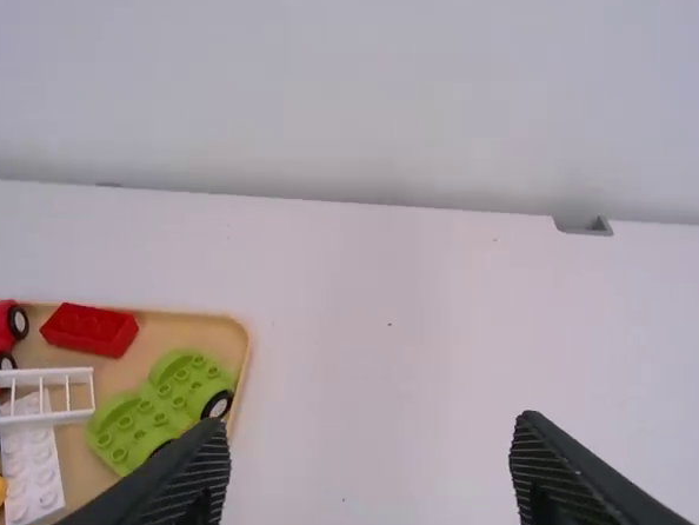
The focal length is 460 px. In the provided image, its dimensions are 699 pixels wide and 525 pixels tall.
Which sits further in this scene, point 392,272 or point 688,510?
point 392,272

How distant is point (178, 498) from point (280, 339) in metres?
0.336

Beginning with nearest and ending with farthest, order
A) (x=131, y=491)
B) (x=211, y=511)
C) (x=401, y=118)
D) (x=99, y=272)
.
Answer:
(x=131, y=491) < (x=211, y=511) < (x=99, y=272) < (x=401, y=118)

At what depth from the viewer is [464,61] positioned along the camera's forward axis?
0.452 metres

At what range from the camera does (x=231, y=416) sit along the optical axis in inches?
13.40

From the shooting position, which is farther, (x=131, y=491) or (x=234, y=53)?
(x=234, y=53)

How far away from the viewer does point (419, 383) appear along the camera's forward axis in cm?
37.4

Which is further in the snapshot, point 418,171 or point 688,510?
point 418,171

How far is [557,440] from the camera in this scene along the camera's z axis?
0.075 metres

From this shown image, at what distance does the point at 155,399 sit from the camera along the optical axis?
33.4cm

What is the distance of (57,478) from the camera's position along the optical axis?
0.995 ft

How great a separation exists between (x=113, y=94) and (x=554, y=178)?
0.503 meters

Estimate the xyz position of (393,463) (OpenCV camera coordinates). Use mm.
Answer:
(32, 145, 326)

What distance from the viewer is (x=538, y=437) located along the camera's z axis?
7.8 centimetres

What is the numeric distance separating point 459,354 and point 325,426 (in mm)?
132

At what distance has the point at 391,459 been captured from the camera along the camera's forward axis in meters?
0.328

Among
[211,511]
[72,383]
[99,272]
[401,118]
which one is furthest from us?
[401,118]

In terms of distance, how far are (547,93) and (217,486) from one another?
0.495 m

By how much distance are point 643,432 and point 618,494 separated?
0.362 m

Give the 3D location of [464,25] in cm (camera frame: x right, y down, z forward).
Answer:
(10.8, -22.3, 43.0)

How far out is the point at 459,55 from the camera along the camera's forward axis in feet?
1.474

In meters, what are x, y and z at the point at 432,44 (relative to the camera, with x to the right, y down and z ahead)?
(0.081, -0.211, 0.444)

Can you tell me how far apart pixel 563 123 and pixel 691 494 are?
0.363 m
